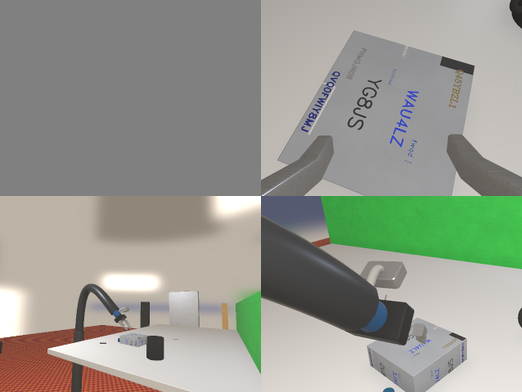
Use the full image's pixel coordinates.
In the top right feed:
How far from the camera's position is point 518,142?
0.224 meters

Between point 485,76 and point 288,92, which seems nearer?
point 288,92

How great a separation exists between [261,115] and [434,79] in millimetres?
204

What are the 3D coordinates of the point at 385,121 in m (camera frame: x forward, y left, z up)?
(0.171, 0.005, -0.021)

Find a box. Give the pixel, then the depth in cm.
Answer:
[388,120], 17.2 cm

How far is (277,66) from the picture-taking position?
255 millimetres

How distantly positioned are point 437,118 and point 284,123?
17.5cm

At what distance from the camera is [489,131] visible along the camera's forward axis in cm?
22.8

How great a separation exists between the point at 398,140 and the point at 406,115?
24mm

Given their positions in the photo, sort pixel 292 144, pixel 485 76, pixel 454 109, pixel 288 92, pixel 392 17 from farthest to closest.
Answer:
pixel 392 17 > pixel 485 76 > pixel 288 92 > pixel 454 109 > pixel 292 144

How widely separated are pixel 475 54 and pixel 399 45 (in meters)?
0.133

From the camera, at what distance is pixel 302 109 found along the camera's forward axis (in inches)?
9.02

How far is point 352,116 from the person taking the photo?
172 millimetres

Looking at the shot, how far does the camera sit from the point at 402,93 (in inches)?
7.27

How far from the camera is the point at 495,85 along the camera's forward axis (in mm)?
256

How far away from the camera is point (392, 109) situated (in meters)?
0.177

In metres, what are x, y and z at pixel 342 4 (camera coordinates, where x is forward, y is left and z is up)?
(0.311, 0.081, 0.155)

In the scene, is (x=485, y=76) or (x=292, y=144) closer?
(x=292, y=144)
